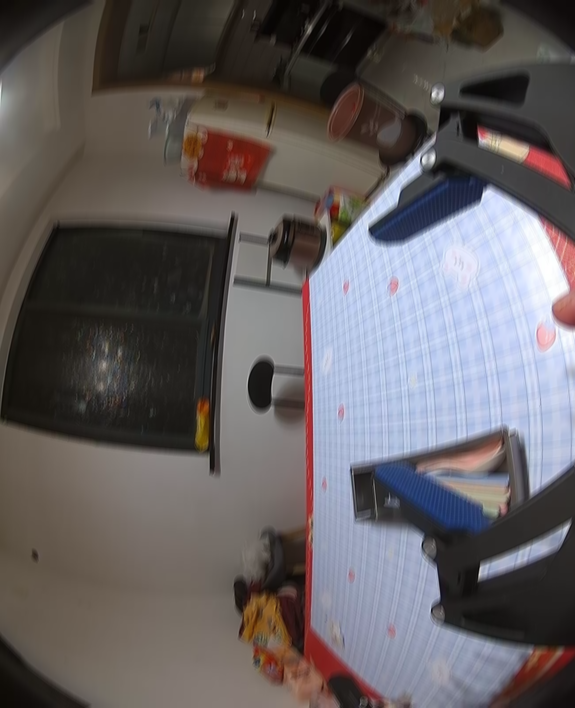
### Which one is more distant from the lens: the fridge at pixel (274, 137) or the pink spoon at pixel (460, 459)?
The fridge

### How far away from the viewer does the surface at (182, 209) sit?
Roughly 153.9 centimetres

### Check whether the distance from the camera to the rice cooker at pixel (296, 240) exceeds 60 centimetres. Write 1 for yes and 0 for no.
1

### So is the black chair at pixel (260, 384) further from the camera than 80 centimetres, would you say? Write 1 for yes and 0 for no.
1

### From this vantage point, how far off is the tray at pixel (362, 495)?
Roughly 39.7 centimetres

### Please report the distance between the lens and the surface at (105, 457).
Roughly 104.7 centimetres

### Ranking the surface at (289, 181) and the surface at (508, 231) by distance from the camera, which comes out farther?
The surface at (289, 181)

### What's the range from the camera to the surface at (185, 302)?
Roughly 153.4 centimetres

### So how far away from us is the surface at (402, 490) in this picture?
Roughly 8.3 centimetres

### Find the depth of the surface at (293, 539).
Roughly 116.5 centimetres

